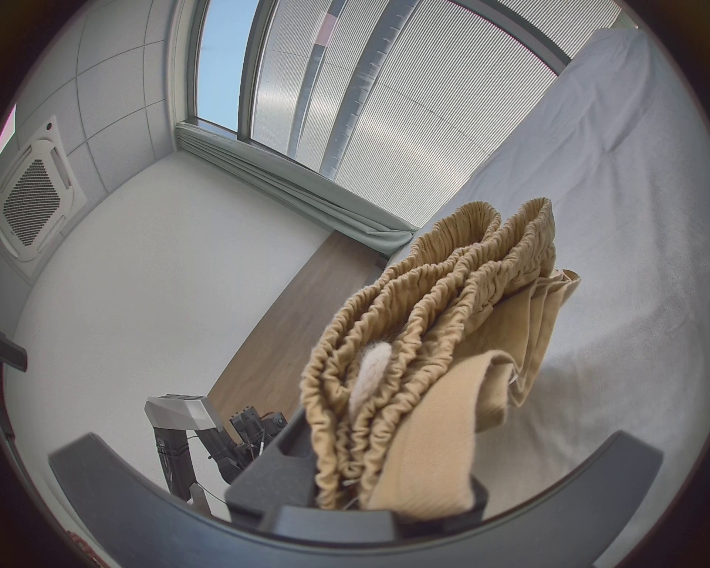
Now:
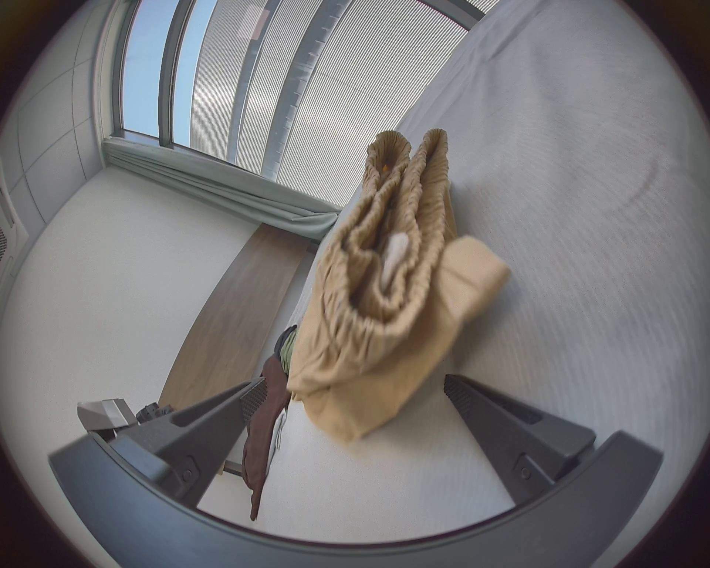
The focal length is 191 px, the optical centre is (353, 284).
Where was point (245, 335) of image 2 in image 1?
[311, 338]
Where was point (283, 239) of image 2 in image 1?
[354, 249]
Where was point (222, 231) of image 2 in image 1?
[295, 233]
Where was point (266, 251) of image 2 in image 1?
[337, 259]
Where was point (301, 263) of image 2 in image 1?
[369, 276]
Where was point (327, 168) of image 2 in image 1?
[409, 187]
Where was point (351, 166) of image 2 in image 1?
[432, 189]
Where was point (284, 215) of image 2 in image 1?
[359, 226]
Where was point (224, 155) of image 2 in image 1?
[305, 160]
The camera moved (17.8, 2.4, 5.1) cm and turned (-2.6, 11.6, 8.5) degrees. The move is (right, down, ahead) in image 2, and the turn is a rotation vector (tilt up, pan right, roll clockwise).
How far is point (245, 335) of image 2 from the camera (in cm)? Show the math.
In image 1: (311, 338)
Lens distortion: too large to triangulate
Depth: about 88.7 cm
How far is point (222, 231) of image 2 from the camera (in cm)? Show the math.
In image 1: (295, 233)
Lens distortion: too large to triangulate
Depth: about 114.0 cm
